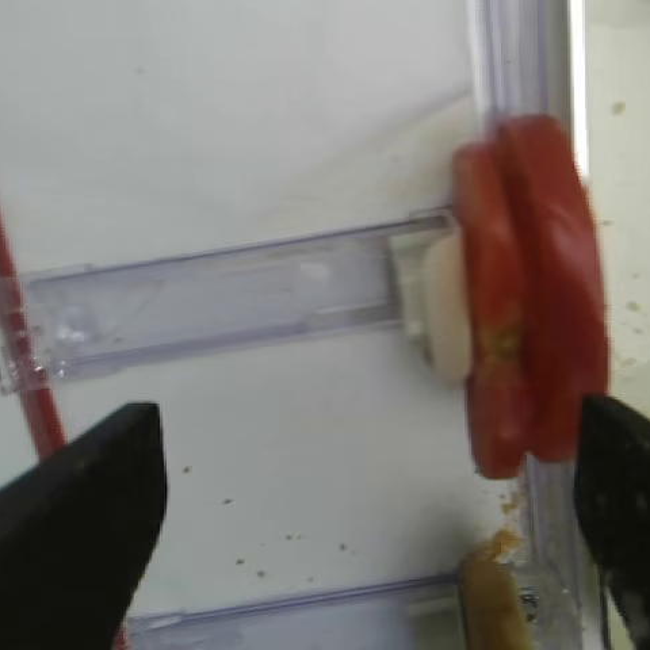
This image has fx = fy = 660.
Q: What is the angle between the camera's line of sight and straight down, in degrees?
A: 20
